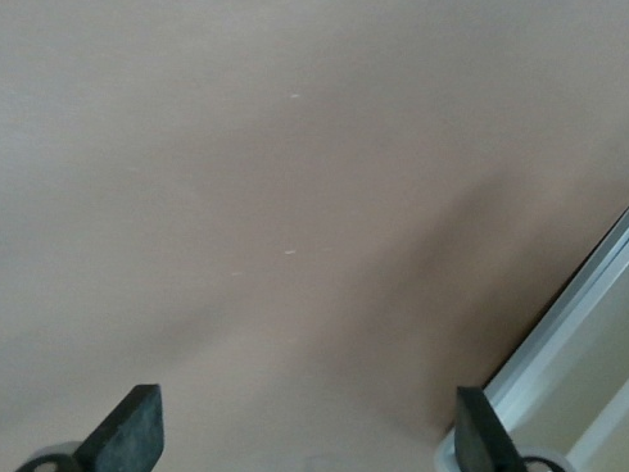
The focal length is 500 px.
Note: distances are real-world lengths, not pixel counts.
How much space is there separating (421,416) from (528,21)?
0.305m

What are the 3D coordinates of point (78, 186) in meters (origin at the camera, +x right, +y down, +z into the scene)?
(-0.124, -0.026, 0.268)

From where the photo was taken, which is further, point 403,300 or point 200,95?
point 403,300

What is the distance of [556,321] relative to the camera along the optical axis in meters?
0.388

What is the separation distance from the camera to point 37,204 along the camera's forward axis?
0.266 m

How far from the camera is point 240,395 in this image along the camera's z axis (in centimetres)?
34.6

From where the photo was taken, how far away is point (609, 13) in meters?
0.322

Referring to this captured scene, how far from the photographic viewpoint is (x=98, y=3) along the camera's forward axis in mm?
241

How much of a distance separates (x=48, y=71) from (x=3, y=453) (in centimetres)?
22.9

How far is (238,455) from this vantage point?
36.4cm

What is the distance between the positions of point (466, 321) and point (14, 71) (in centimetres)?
33.0

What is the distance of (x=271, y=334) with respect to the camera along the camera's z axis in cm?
33.5

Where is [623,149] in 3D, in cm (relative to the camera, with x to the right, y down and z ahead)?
(23.8, -6.7, 36.7)

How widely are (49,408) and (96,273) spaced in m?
0.093

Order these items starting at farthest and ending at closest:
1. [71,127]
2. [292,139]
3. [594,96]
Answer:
[594,96] → [292,139] → [71,127]

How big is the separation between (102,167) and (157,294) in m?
0.081

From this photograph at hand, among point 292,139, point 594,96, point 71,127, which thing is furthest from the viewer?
point 594,96

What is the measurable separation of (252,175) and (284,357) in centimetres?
13.1

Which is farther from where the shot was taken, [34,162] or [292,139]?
[292,139]

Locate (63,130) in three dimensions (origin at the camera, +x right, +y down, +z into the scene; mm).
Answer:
(-127, -54, 257)

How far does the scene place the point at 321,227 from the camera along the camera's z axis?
1.042 ft

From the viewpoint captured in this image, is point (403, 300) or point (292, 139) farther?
point (403, 300)

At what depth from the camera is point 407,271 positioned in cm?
34.9
